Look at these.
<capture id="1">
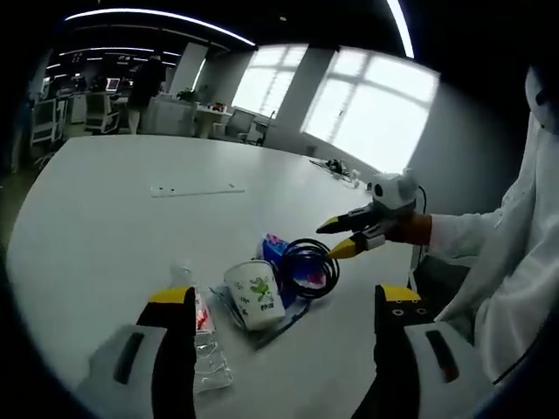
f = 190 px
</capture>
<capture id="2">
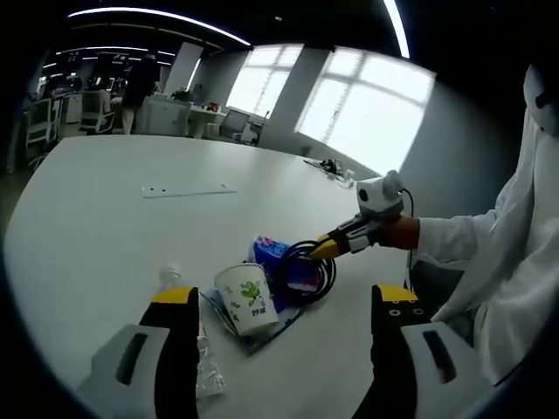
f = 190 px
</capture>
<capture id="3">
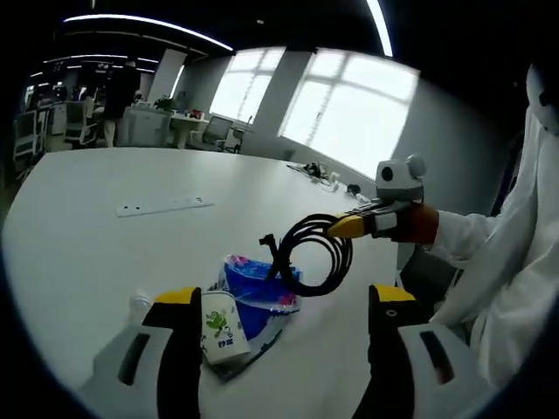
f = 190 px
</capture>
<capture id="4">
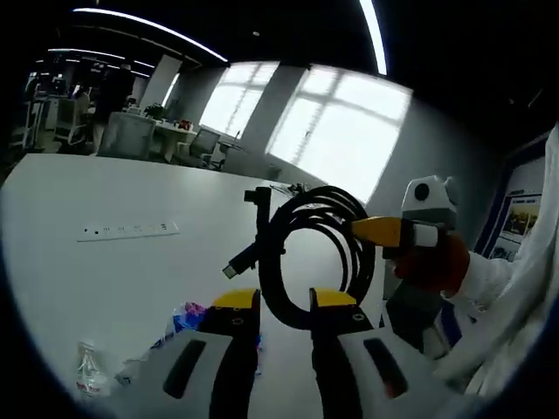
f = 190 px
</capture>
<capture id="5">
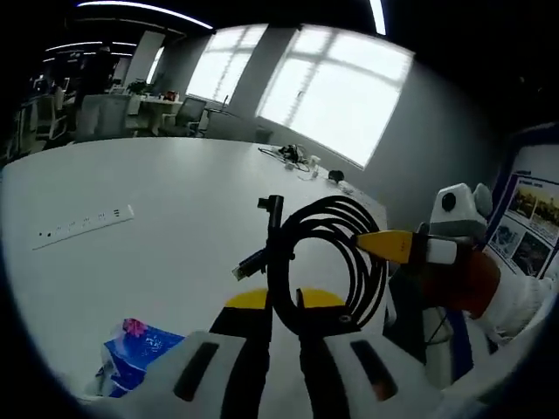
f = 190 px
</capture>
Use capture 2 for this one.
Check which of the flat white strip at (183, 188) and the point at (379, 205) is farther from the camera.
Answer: the flat white strip at (183, 188)
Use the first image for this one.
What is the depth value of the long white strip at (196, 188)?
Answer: 0.47m
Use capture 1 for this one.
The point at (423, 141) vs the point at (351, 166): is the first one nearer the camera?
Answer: yes
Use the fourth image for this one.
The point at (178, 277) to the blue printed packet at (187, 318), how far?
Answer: 0.12m
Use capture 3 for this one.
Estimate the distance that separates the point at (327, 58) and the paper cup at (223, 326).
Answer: 3.32m
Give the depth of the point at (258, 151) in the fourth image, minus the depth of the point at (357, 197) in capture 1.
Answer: 1.84m
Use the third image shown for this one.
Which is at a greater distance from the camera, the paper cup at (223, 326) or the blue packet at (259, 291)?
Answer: the blue packet
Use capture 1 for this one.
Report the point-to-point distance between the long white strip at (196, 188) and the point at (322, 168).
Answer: 1.20m
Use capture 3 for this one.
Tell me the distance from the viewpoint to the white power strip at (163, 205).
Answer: 0.41m
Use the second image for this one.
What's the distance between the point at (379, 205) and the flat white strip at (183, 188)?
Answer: 0.47m
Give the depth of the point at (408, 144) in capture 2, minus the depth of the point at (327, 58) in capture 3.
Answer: -0.36m
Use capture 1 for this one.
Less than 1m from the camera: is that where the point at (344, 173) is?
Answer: no
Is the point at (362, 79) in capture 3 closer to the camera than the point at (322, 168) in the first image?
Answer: no
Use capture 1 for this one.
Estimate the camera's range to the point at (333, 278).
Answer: 0.30m
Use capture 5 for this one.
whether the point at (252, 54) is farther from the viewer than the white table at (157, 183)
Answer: yes
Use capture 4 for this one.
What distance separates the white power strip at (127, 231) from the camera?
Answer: 0.31m
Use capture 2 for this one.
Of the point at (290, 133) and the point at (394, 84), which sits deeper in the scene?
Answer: the point at (290, 133)
